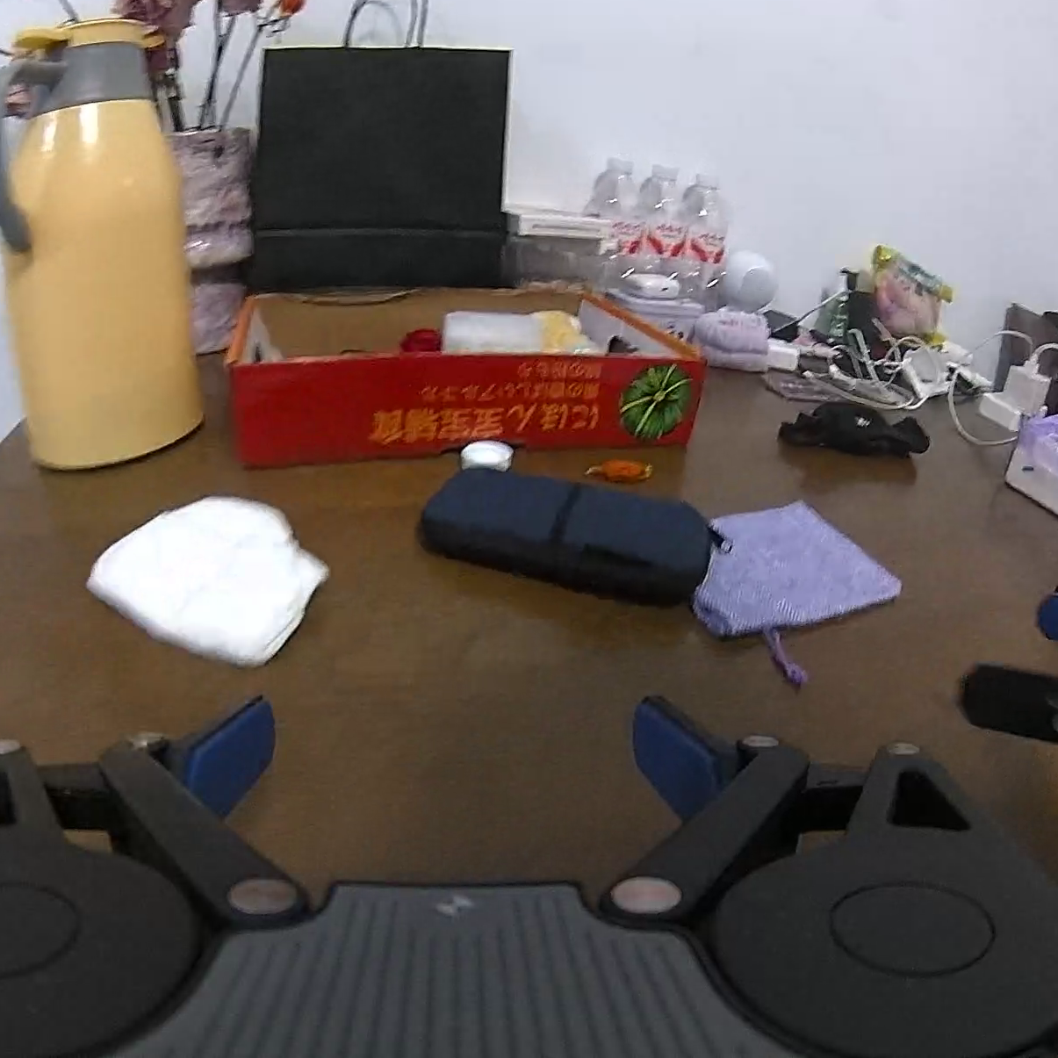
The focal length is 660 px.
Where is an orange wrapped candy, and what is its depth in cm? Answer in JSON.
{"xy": [619, 468], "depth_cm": 40.3}
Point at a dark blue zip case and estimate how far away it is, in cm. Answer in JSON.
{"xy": [566, 536], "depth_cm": 29.4}
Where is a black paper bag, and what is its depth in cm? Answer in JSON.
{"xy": [382, 168], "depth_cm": 55.5}
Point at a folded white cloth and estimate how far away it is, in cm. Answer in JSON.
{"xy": [211, 580], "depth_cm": 26.7}
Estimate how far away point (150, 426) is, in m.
0.400
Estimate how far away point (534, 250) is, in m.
0.612
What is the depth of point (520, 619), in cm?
28.4
